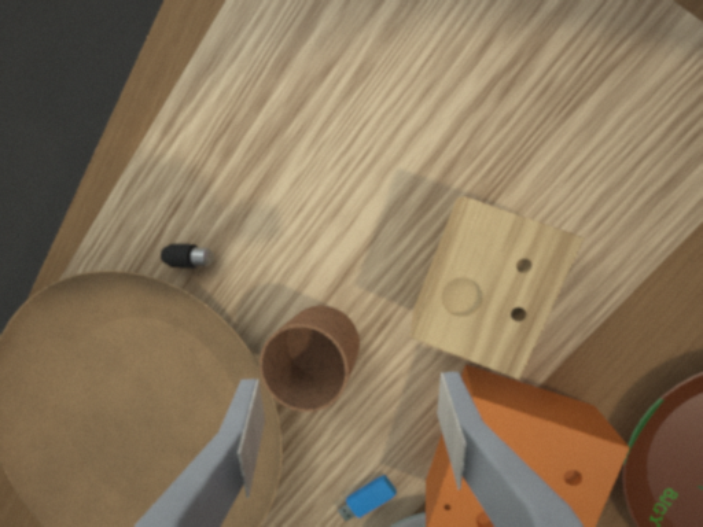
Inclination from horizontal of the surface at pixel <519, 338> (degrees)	0
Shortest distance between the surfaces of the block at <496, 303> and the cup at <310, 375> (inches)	2
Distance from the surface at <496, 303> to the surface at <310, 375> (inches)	6
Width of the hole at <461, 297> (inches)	1
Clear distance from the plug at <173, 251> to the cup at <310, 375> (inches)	3
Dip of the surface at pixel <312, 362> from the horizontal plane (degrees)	0
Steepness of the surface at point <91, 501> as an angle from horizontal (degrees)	26
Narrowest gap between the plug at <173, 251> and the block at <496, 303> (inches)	6
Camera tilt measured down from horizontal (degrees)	77
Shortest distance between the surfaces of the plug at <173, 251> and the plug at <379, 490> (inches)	8
